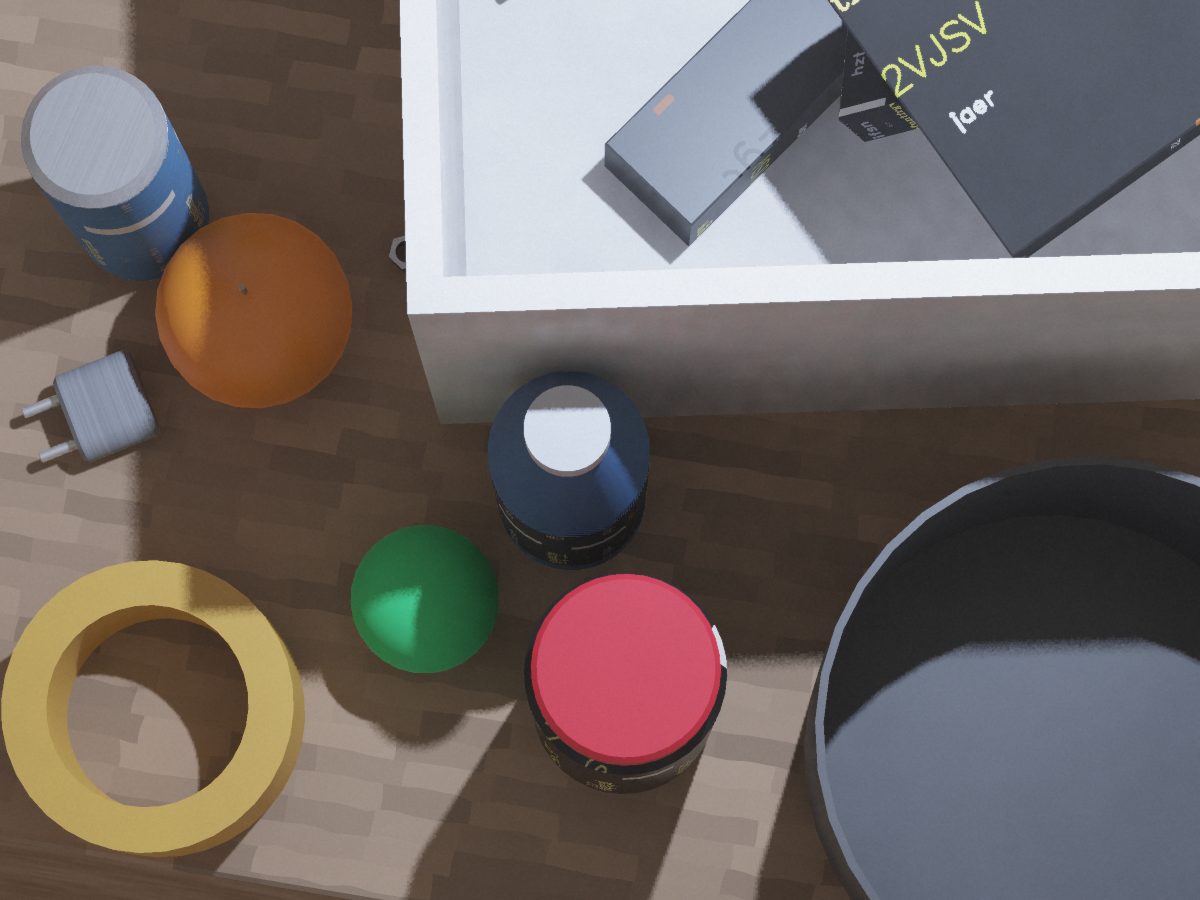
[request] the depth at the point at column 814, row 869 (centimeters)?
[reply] 126.9
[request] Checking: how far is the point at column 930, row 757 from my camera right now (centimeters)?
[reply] 127.2
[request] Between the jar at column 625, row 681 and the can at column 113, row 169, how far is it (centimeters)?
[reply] 26.1
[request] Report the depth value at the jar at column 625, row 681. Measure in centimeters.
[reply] 112.9
